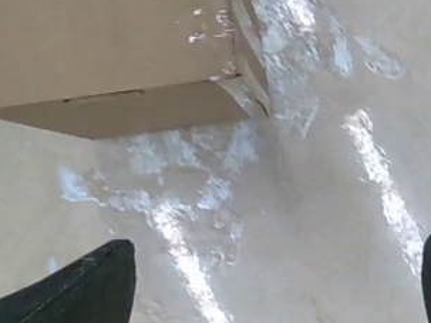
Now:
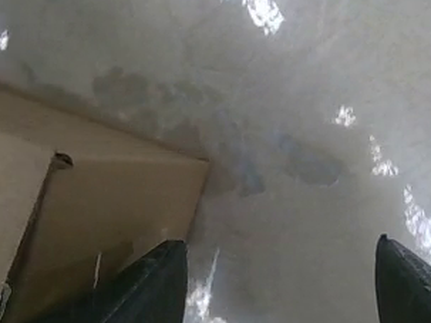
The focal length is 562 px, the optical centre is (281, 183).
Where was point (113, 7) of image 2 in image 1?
out of view
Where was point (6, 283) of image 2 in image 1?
moved
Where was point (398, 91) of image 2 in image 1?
out of view
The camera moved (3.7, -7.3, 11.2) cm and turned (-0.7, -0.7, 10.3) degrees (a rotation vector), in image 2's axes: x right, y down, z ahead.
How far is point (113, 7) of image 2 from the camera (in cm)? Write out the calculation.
Match in image 1: out of view, so can't triangulate
Estimated depth ~ 19.6 cm
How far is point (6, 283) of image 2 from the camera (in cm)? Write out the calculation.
Match in image 1: it moved, so can't triangulate
Estimated depth ~ 8.8 cm
